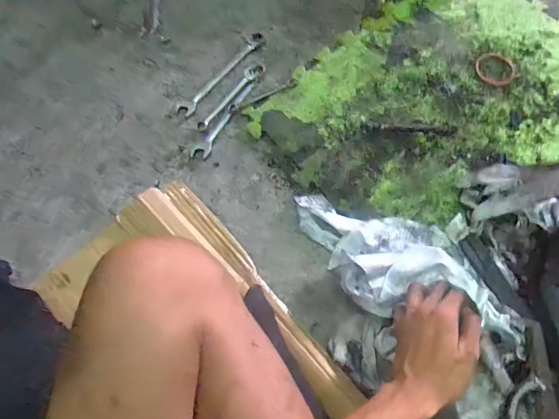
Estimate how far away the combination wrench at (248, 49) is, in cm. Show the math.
Edge pixels: (178, 112), (259, 32)
Real size parallel to the image plane ≈ 19.9 cm
Apparent size = √((259 − 178)² + (112 − 32)²) = 114 px
Focal length ≈ 390 px
Distance = focal length × real size ÷ apparent size = 390 × 19.9 ÷ 114 = 68.1 cm
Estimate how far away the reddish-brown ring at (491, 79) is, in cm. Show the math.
Edge pixels: (474, 69), (515, 69)
Real size parallel to the image plane ≈ 7.0 cm
Apparent size = 515 − 474 = 41 px
Distance = focal length × real size ÷ apparent size = 390 × 7.0 ÷ 41 = 66.6 cm
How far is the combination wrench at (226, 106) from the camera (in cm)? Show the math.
Edge pixels: (254, 65), (190, 158)
Real size parallel to the image plane ≈ 19.0 cm
Apparent size = √((254 − 190)² + (158 − 65)²) = 113 px
Distance = focal length × real size ÷ apparent size = 390 × 19.0 ÷ 113 = 65.6 cm
